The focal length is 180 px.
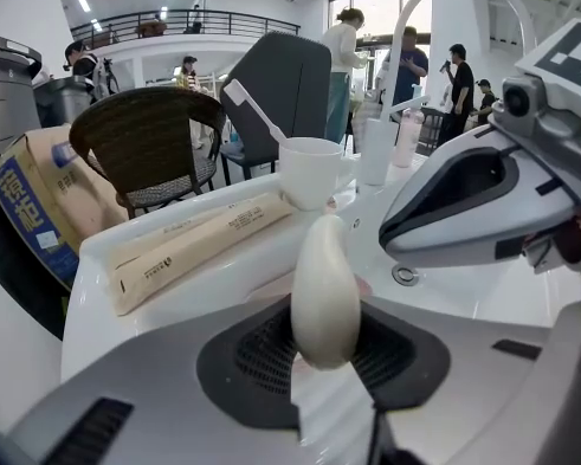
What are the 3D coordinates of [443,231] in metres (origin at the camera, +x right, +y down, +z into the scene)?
(0.074, 0.002, 0.069)

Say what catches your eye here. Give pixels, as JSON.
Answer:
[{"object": "pinkish soap dish", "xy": [360, 286]}]

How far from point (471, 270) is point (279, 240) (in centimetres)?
45.1

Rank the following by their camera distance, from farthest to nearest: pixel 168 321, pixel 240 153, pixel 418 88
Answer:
1. pixel 240 153
2. pixel 418 88
3. pixel 168 321

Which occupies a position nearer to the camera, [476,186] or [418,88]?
[476,186]

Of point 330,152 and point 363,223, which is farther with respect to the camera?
point 363,223

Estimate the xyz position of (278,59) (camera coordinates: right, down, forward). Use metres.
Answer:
(-0.052, -0.497, 0.380)

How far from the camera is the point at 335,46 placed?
91.8 centimetres

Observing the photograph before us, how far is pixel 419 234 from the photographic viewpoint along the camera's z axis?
3.10 inches

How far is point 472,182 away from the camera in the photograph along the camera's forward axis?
0.077 meters

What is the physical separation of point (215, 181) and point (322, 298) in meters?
1.546

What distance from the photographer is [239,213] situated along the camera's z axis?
7.00 inches

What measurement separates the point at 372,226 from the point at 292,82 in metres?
0.517

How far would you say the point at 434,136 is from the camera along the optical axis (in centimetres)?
226.9

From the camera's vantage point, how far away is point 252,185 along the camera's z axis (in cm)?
23.7

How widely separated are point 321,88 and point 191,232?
0.659 metres

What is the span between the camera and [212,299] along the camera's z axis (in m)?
0.163

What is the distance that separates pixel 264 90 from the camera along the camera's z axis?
1.442ft
